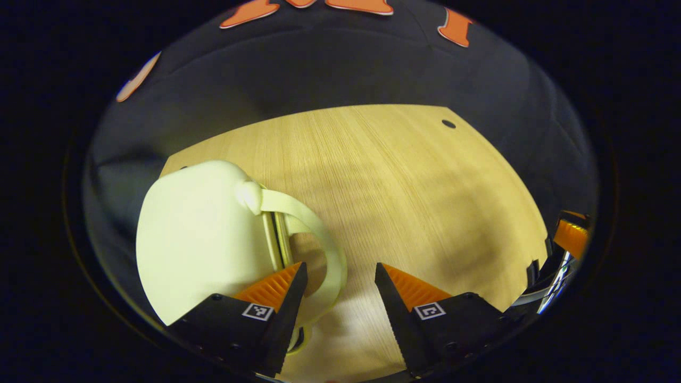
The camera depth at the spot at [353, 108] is 42.3 centimeters.
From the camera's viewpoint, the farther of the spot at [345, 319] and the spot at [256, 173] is the spot at [256, 173].
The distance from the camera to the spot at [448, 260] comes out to 23.1 centimeters.
